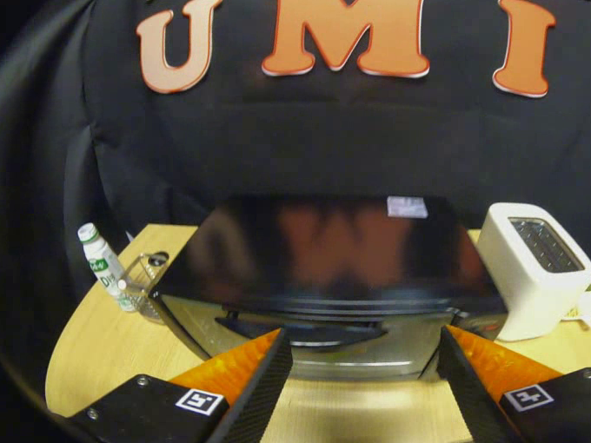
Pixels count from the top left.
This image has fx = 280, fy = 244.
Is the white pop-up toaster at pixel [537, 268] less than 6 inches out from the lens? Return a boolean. false
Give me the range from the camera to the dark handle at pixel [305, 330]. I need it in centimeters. Around 20.9 centimeters.
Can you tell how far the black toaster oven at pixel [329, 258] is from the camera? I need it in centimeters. About 25.7 centimeters.
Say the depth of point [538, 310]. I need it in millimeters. Point [538, 310] sits about 243 millimeters away.
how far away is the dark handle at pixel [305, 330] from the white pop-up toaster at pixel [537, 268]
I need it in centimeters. Roughly 26.9 centimeters in a straight line.
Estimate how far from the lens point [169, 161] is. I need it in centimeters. Close to 74.5 centimeters.
